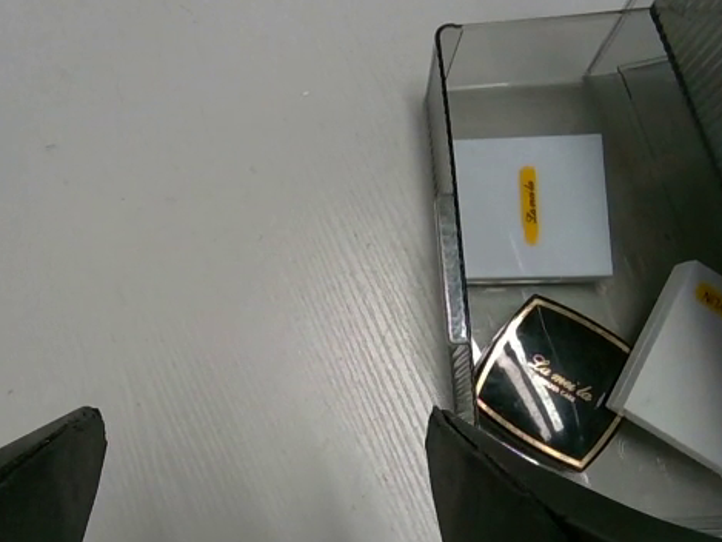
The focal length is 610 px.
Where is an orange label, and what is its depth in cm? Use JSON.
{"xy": [527, 174], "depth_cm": 30.3}
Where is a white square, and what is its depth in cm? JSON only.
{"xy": [571, 248], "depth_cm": 29.4}
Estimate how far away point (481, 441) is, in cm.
12.0
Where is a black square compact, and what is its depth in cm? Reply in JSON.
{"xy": [551, 367], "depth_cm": 27.9}
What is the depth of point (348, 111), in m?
0.338
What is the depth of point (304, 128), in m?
0.339
